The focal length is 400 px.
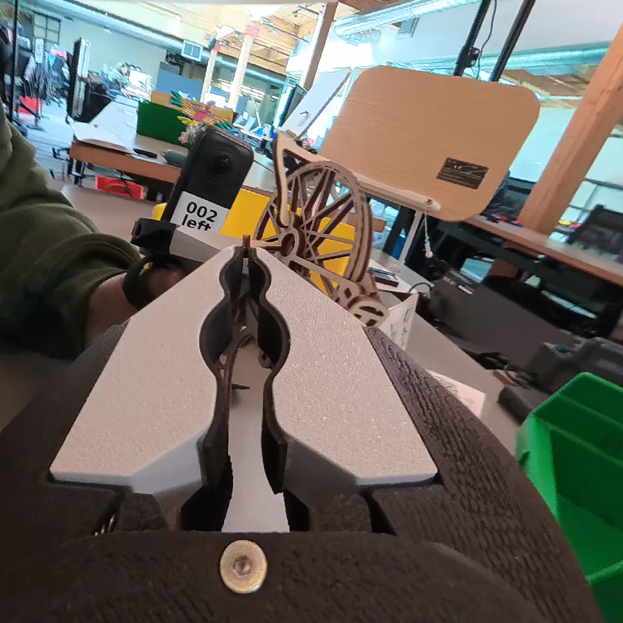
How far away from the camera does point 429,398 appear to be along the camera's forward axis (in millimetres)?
84

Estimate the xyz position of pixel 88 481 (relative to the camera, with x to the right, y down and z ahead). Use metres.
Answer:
(-0.036, 0.027, 0.061)

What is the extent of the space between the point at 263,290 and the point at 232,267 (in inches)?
0.67

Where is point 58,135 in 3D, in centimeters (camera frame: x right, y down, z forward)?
(-274.8, -190.7, 388.0)

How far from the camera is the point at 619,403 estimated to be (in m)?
0.36

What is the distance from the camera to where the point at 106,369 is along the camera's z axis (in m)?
0.08

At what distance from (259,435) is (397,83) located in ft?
2.41

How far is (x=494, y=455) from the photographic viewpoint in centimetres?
7.5

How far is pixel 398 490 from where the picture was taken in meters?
0.07

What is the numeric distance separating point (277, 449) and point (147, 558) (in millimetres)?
28

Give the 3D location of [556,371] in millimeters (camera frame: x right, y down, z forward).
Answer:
(292, 71, 561)

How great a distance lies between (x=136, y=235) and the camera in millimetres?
223

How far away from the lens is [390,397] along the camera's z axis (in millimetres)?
82

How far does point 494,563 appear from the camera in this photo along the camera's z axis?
6.1 cm

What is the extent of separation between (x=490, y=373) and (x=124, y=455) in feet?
1.95

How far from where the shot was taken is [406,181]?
0.76 metres

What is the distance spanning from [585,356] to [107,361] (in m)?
0.58

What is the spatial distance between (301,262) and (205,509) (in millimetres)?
162
